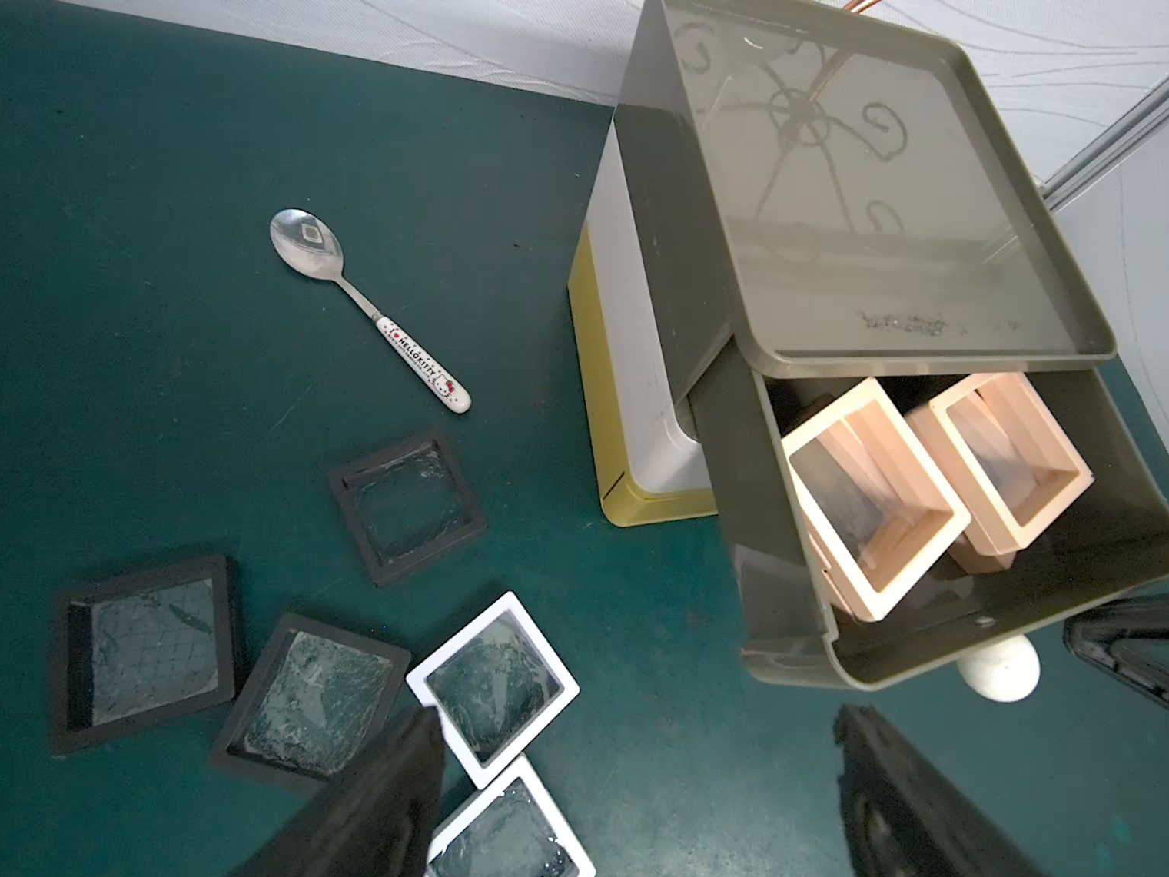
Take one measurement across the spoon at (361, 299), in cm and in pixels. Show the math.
Real size ≈ 17.6 cm
Edge pixels: (276, 214), (469, 407)
Apparent size = √((469 − 276)² + (407 − 214)²) = 273 px
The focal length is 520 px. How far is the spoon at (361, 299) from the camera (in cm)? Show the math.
Distance from the camera = focal length × real size / apparent size = 520 × 17.6 / 273 = 33.5 cm
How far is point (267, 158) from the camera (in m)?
0.372
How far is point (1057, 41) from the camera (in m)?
0.543
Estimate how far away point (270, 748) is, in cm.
25.6
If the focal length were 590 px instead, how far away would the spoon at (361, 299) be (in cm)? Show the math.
Distance from the camera = focal length × real size / apparent size = 590 × 17.6 / 273 = 38.0 cm
